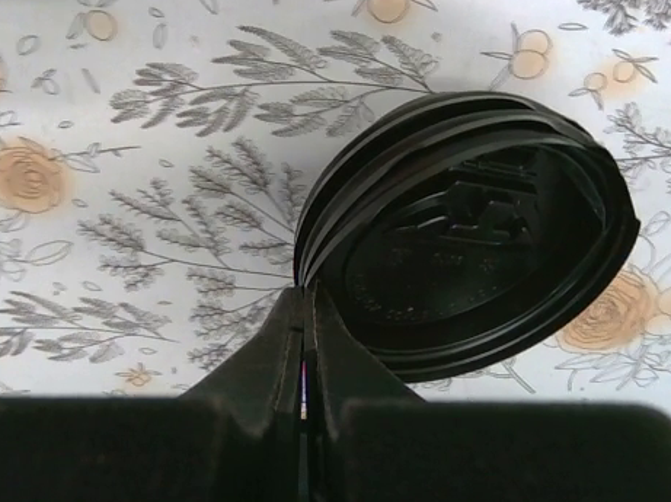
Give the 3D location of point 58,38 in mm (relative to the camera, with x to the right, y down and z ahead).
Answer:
(-88, -67, 174)

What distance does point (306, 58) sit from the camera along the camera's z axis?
177 millimetres

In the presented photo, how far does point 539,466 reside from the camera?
0.033 m

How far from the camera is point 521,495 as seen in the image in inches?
1.25

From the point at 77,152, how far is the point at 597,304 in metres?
0.201

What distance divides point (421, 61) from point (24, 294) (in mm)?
178

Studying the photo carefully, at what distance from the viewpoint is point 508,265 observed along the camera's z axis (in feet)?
0.554

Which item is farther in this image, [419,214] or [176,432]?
[419,214]

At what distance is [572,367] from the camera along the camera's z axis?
0.241 metres

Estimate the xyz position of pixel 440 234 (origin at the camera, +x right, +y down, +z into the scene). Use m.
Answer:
(0.029, -0.004, 0.158)

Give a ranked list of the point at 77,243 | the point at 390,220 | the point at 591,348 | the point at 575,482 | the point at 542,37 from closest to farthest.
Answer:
1. the point at 575,482
2. the point at 390,220
3. the point at 542,37
4. the point at 77,243
5. the point at 591,348

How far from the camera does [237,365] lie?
3.65 inches

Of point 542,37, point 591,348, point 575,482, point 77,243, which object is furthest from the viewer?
point 591,348

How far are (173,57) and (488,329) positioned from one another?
130 mm

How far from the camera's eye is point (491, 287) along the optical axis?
17.3 cm

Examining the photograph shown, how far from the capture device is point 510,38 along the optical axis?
17.4 centimetres

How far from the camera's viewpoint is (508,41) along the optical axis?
0.174 m

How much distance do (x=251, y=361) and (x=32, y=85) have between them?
0.469 ft

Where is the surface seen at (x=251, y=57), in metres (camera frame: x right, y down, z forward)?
(-0.027, -0.061, 0.177)

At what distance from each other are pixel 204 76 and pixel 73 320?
0.393 ft

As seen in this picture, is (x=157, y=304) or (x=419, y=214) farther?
(x=157, y=304)

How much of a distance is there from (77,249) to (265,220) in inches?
2.93

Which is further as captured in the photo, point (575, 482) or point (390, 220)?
point (390, 220)
